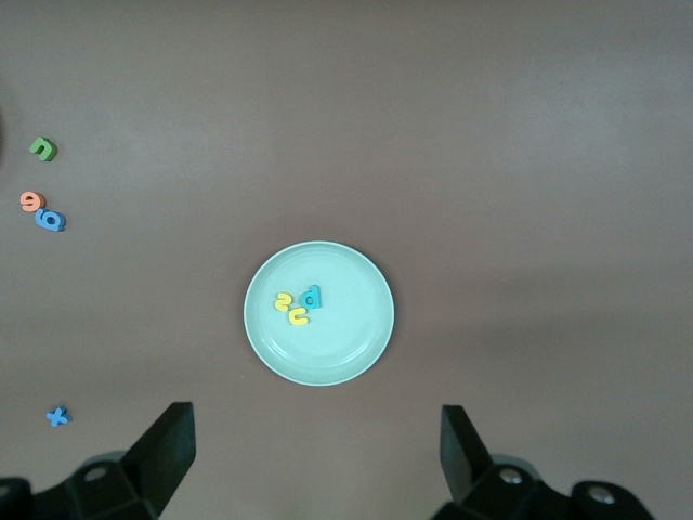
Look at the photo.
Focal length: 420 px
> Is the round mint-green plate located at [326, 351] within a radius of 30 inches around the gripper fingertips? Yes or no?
yes
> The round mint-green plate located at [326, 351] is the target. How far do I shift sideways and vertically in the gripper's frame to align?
0.7 inches left, then 4.5 inches down
